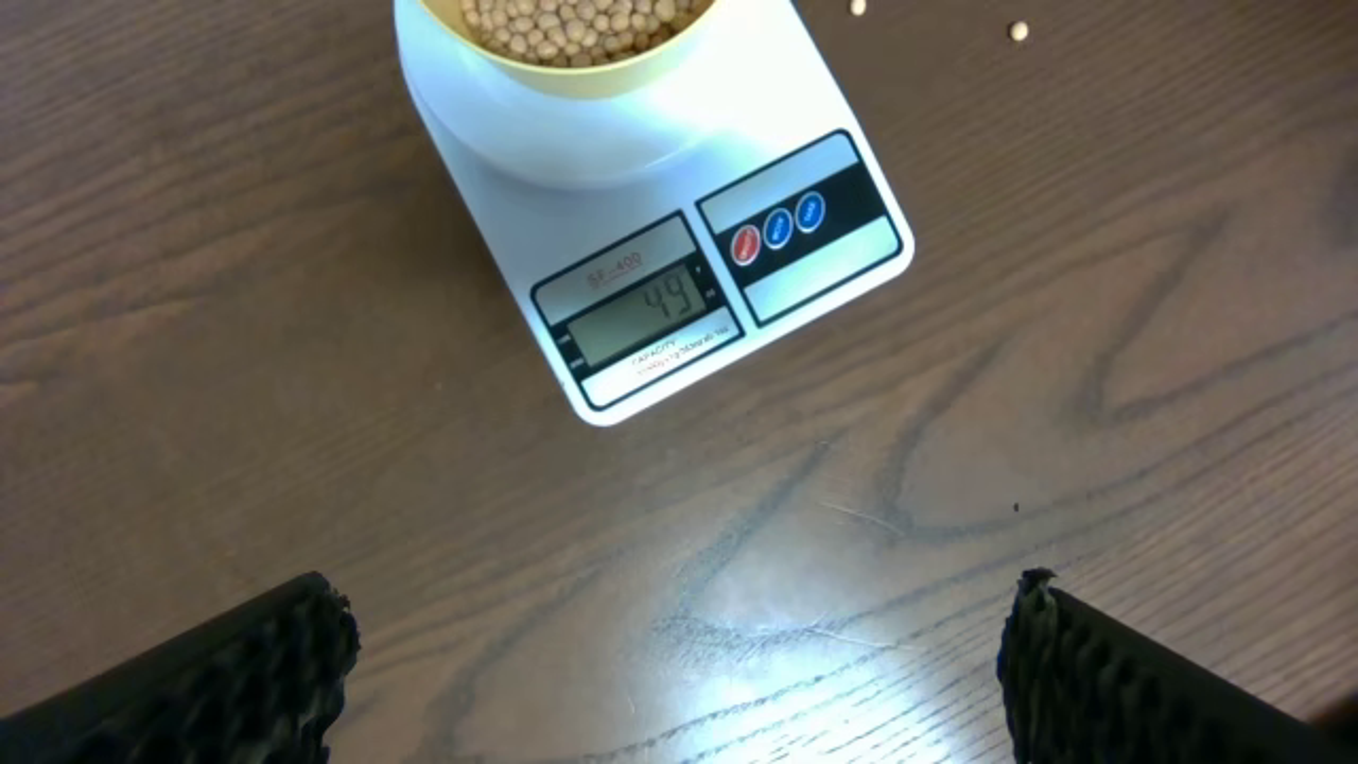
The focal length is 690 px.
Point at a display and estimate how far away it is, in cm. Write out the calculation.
Pixel: (663, 304)
Opposite edges: (577, 346), (695, 287)
Apparent span = sqrt((695 - 577)**2 + (346 - 287)**2) = 132 px
Real span ~ 5.1 cm
Distance = focal length * real span / apparent span = 690 * 5.1 / 132 = 26.7 cm
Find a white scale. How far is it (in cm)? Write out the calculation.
Pixel: (671, 264)
Opposite edges: (480, 226), (817, 52)
Apparent span = sqrt((817 - 480)**2 + (226 - 52)**2) = 379 px
Real span ~ 15.0 cm
Distance = focal length * real span / apparent span = 690 * 15.0 / 379 = 27.3 cm
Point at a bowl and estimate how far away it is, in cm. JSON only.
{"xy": [605, 81], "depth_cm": 22.5}
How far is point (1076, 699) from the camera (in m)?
0.08
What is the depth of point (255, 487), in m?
0.28
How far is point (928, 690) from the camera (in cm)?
27.9
